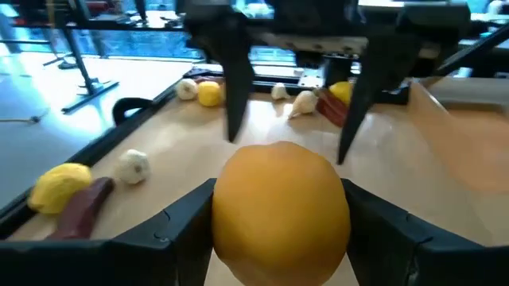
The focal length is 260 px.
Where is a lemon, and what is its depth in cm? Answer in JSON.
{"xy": [67, 178], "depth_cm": 30.8}
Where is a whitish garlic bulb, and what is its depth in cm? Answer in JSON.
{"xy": [306, 99], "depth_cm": 50.2}
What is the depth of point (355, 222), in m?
0.085
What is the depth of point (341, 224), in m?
0.081
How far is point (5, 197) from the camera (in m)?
1.522
